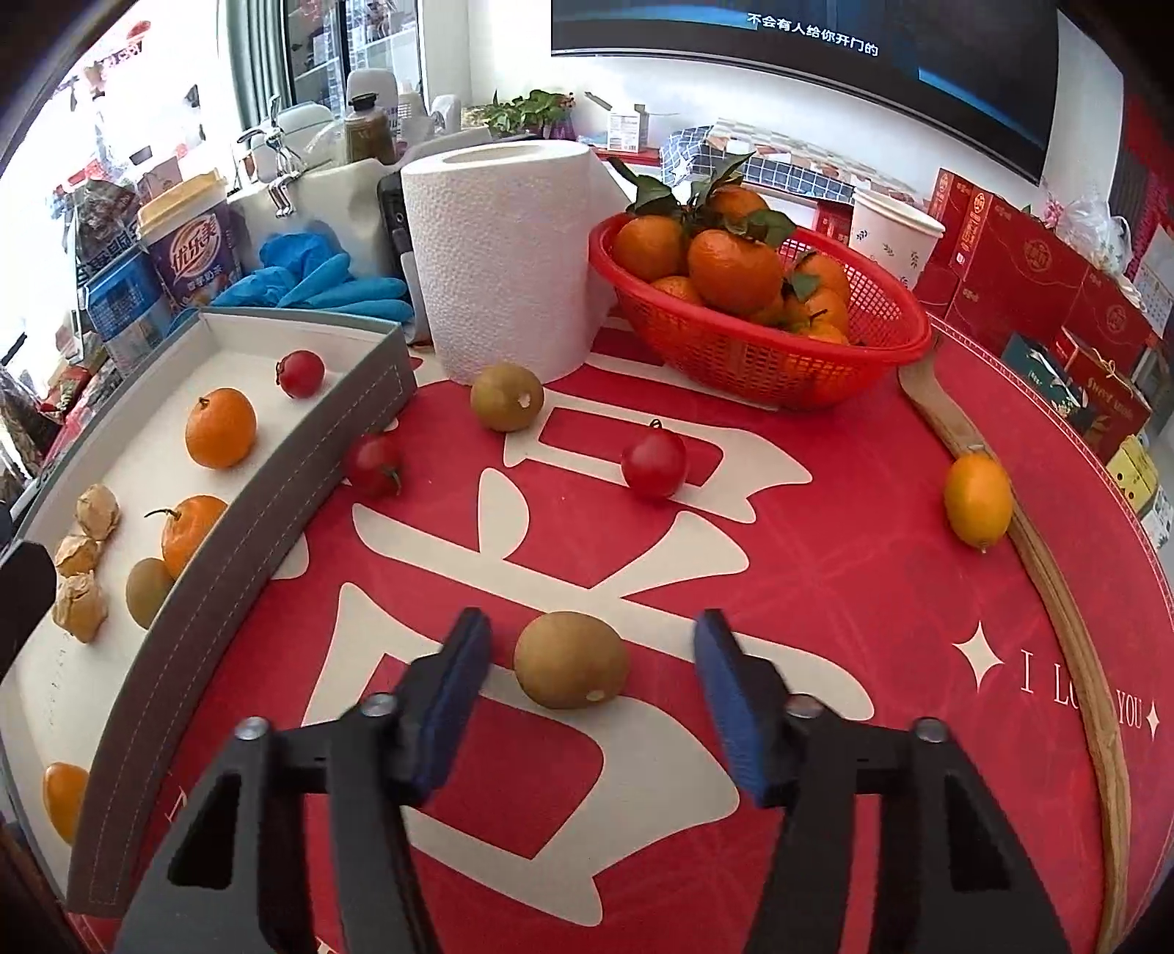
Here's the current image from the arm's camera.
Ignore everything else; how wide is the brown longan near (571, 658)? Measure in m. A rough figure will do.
0.03m
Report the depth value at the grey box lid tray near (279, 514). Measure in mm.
Close to 128mm.
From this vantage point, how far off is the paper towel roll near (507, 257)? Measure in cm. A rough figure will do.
Looks like 15cm.
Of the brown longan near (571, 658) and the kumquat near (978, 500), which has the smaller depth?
The closer one is the brown longan.
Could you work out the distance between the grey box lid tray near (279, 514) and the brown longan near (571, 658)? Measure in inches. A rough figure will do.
I get 4in.
